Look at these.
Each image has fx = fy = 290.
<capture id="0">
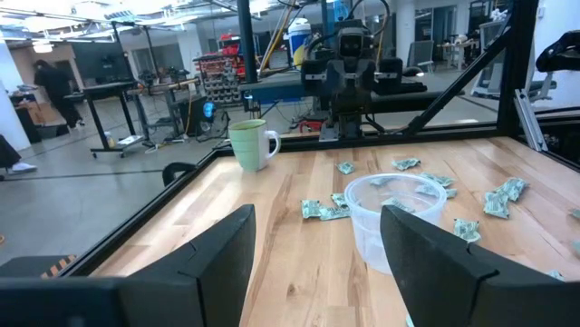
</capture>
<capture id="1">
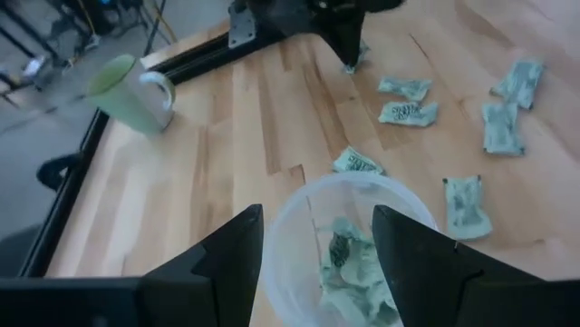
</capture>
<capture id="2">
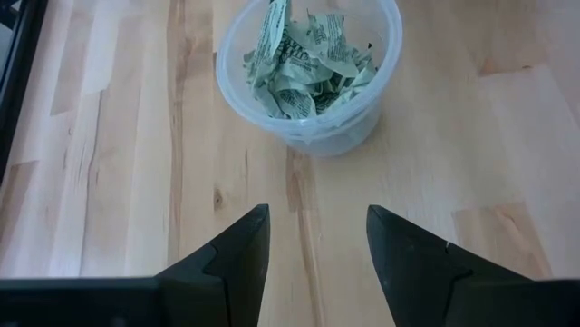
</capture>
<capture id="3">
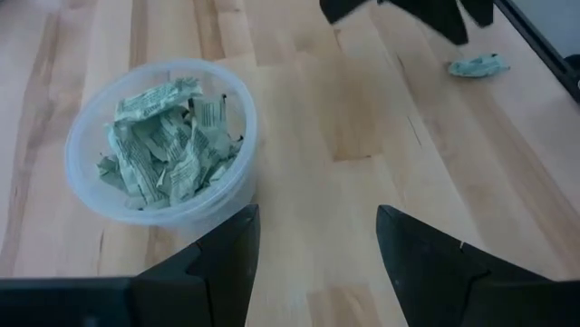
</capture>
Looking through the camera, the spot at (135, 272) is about 20.9 centimetres away.
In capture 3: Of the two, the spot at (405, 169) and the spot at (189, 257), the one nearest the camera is the spot at (189, 257).
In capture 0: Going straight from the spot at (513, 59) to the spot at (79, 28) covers 484.2 centimetres.
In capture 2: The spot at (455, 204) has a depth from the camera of 19.2 centimetres.
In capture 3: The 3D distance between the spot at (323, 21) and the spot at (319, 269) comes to 26.0 centimetres.
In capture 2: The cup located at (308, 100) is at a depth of 16.6 centimetres.
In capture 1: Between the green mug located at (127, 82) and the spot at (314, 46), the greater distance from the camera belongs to the spot at (314, 46).
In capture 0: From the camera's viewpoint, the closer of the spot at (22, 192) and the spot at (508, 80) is the spot at (508, 80).
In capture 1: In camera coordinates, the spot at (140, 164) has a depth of 43.8 centimetres.
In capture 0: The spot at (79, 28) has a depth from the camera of 380.1 centimetres.
